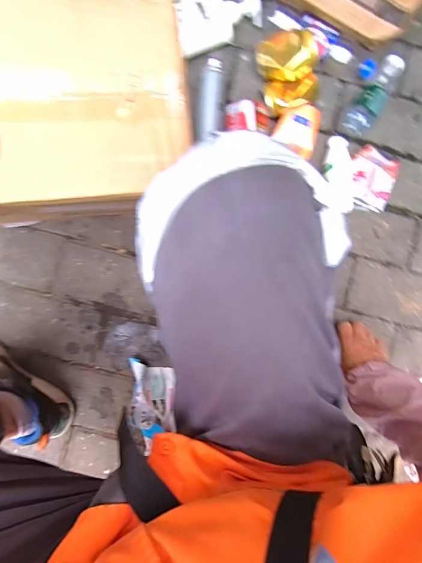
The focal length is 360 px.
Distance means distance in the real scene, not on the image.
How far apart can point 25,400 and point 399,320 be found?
2.356 feet

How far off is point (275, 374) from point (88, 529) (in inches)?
8.28

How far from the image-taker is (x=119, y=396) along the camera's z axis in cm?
69.8

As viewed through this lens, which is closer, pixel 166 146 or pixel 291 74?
pixel 166 146

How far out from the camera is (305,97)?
68.7cm

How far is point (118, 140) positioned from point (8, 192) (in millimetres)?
116

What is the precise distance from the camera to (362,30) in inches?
25.76

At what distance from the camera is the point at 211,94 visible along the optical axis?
67.7 cm

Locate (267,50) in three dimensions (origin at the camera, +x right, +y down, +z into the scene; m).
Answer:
(0.106, -0.435, 0.681)

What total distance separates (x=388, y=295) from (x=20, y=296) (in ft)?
2.391

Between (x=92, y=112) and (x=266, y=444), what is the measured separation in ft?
1.191

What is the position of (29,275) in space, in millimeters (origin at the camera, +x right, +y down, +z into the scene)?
(-344, -12, 683)

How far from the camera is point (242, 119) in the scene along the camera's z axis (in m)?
0.658

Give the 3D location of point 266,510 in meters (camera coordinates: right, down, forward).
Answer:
(0.037, 0.151, 0.237)

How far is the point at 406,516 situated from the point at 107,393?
57.8 cm

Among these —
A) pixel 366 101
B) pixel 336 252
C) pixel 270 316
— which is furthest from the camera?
pixel 366 101

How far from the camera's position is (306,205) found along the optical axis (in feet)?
0.851

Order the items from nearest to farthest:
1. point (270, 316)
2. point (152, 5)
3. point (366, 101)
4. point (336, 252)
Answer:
point (270, 316) < point (336, 252) < point (152, 5) < point (366, 101)

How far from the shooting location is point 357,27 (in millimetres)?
654

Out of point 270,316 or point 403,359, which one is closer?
point 270,316

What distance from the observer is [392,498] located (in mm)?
226

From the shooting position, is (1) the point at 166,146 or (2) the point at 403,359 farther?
(2) the point at 403,359

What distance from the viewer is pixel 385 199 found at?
0.739 m
